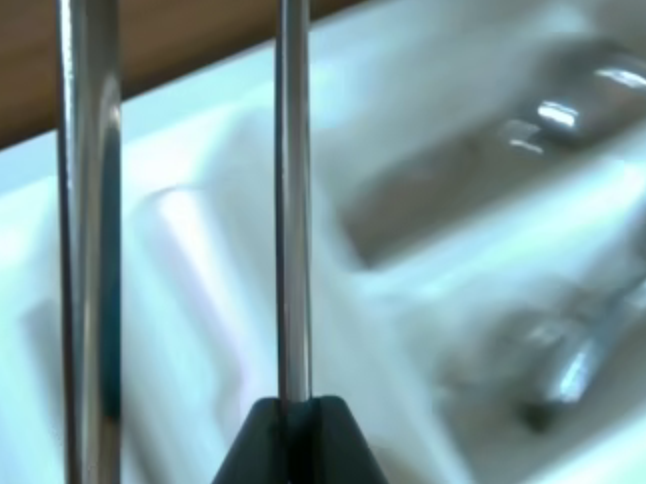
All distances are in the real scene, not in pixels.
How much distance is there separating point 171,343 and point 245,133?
0.104 m

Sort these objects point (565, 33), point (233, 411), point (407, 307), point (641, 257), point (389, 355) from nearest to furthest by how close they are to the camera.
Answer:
point (389, 355) < point (233, 411) < point (407, 307) < point (641, 257) < point (565, 33)

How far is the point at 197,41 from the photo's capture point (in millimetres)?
350

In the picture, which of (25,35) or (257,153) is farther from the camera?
(25,35)

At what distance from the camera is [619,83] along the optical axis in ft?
1.184

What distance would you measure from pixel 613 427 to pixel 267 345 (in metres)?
0.153

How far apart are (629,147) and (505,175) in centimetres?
6.2

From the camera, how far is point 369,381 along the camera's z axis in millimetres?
278

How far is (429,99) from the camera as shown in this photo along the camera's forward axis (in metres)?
0.357

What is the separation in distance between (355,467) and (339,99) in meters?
0.281

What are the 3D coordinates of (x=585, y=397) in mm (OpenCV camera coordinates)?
(118, 70, 301)

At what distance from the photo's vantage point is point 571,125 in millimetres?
355

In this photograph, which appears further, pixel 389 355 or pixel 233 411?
pixel 233 411

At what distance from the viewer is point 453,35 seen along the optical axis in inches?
13.50

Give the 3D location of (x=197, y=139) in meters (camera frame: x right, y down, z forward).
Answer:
(-0.058, -0.048, 0.295)

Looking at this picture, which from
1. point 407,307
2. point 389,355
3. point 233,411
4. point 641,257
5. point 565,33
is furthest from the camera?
point 565,33

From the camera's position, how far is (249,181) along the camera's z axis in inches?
12.42

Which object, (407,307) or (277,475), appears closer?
(277,475)

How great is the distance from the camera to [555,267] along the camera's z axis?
0.339 meters

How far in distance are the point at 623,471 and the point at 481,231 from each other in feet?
0.441

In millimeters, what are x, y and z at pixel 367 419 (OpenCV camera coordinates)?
(19, 78, 293)

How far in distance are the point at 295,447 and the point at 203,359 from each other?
23.0cm

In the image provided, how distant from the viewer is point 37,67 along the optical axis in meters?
0.334
